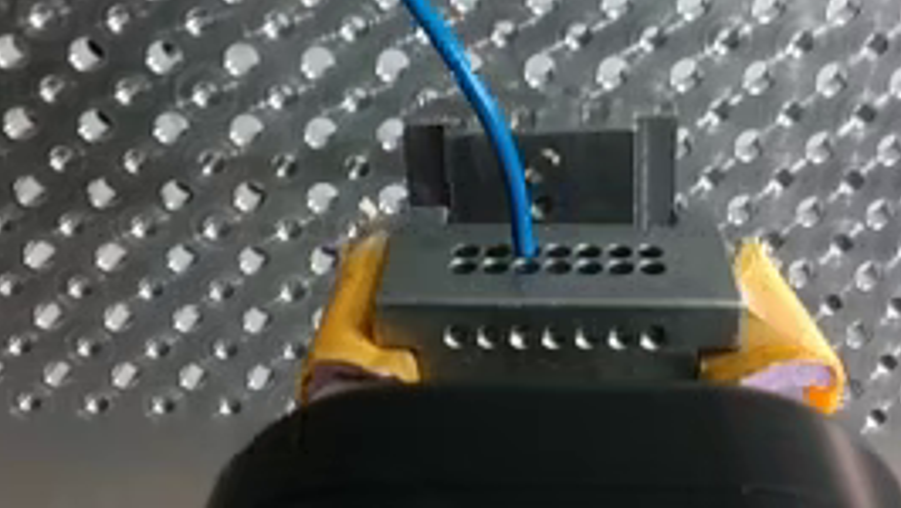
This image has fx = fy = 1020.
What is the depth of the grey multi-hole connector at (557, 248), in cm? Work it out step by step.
Physical size: about 4.0 cm
Opposite edges: (391, 248), (723, 248)
Size in pixels = 723 - 391 = 332 px
Distance from the camera = focal length * physical size / size in pixels = 1020 * 4.0 / 332 = 12.3 cm
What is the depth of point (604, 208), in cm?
14.9
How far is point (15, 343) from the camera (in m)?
0.306
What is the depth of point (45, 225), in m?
0.289
